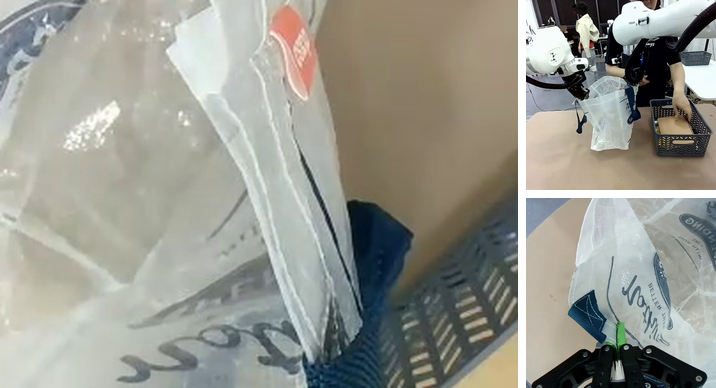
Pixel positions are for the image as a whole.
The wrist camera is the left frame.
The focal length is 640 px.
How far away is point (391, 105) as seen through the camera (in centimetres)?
35.2

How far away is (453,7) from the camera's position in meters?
0.334

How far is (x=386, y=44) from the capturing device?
1.127ft

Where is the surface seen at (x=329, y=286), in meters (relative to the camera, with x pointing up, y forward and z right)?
(-0.017, 0.118, 0.013)

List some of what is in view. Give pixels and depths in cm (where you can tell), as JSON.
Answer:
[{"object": "navy strap", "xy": [347, 386], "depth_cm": 11.2}, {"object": "basket", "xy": [508, 300]}]

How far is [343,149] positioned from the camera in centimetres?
36.1

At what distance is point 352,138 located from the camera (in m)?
0.359

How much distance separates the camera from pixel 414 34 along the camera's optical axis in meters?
0.341

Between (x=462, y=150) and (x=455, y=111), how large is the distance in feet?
0.076

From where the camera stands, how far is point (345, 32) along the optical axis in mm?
343

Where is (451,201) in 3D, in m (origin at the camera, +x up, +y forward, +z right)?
(-0.003, 0.364, 0.113)

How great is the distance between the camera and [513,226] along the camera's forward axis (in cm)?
32.1
